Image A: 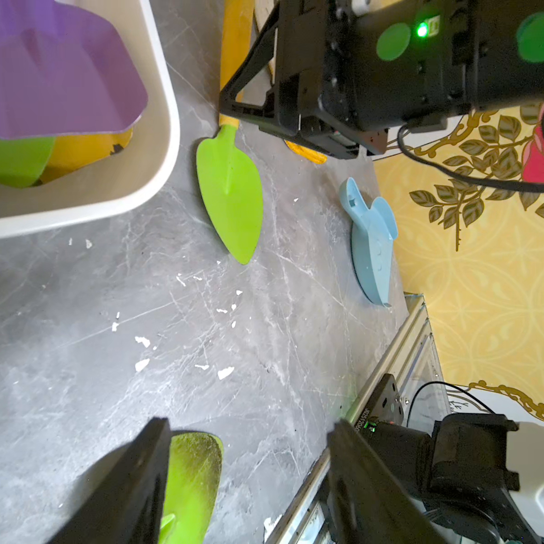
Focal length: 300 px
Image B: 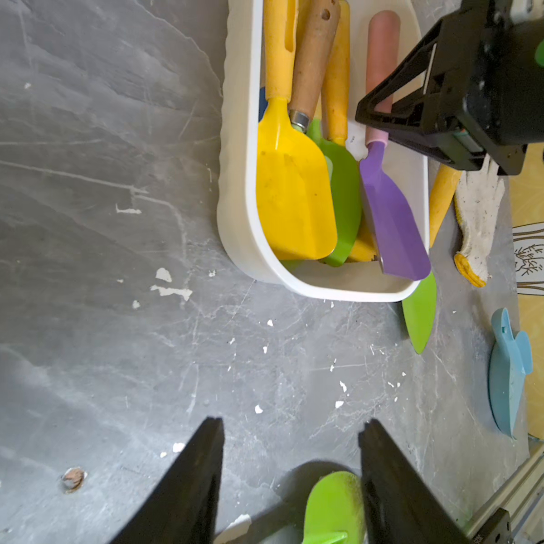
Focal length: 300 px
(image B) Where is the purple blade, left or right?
Right
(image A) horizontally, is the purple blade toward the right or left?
Left
